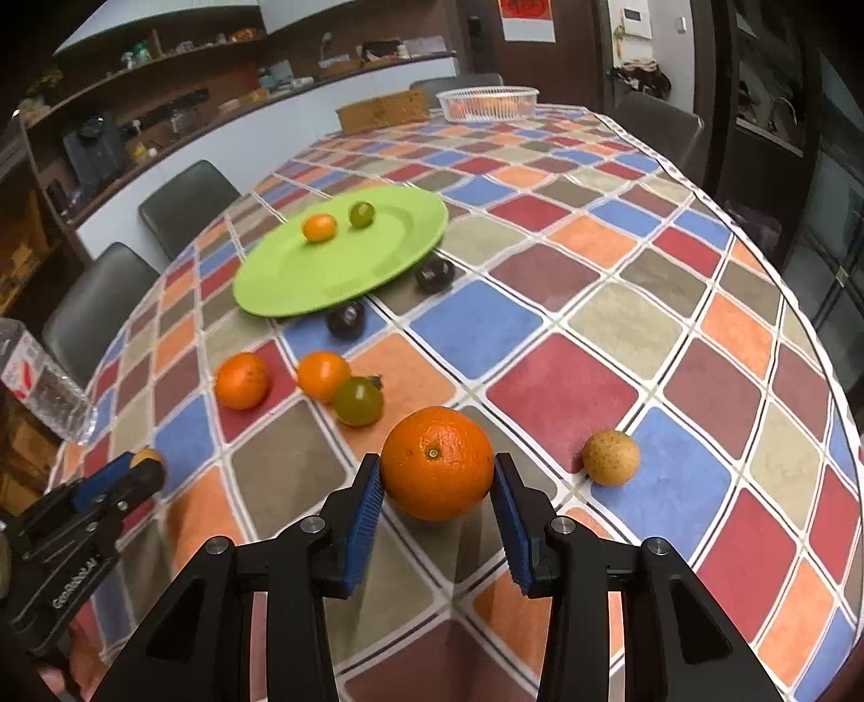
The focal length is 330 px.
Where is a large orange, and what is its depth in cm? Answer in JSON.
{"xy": [438, 461], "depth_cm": 10.0}
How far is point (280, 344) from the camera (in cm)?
23.3
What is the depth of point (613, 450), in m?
0.126
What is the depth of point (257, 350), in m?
0.234
